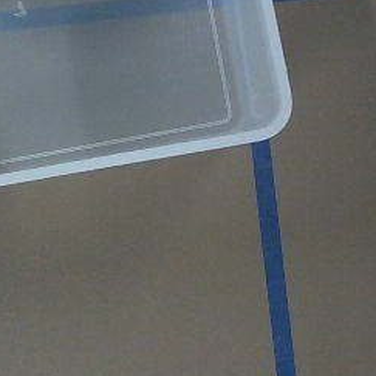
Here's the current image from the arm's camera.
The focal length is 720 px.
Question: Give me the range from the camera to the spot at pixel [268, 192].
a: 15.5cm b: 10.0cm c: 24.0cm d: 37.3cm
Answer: d

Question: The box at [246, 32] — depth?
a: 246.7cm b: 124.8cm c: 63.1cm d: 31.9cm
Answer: d

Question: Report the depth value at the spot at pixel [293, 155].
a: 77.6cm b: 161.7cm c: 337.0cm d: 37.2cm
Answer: d

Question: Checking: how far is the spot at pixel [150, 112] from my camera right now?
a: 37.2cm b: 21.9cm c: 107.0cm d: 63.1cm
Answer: a

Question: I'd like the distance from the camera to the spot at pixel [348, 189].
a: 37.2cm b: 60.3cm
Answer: a

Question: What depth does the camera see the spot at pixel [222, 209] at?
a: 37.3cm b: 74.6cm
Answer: a

